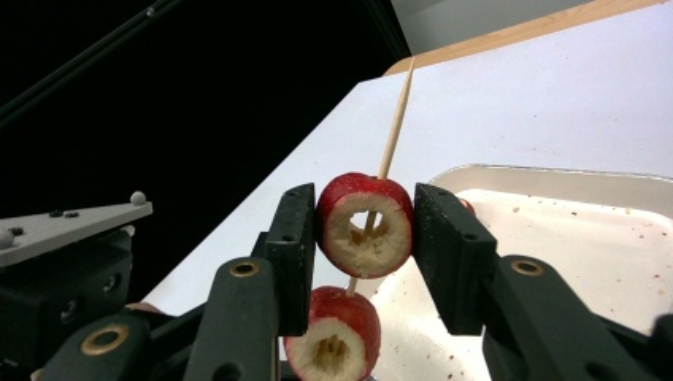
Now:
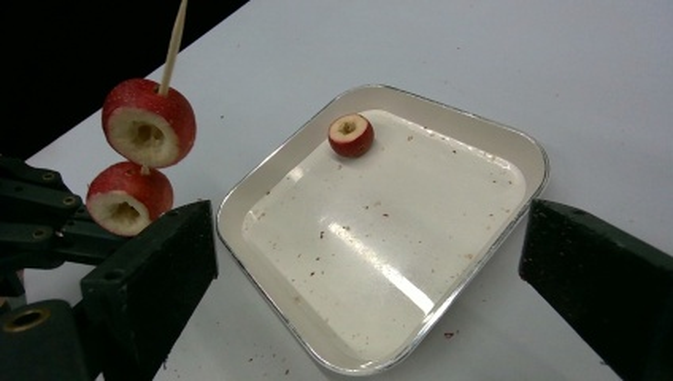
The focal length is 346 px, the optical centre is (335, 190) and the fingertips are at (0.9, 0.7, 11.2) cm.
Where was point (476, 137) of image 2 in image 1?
[596, 193]
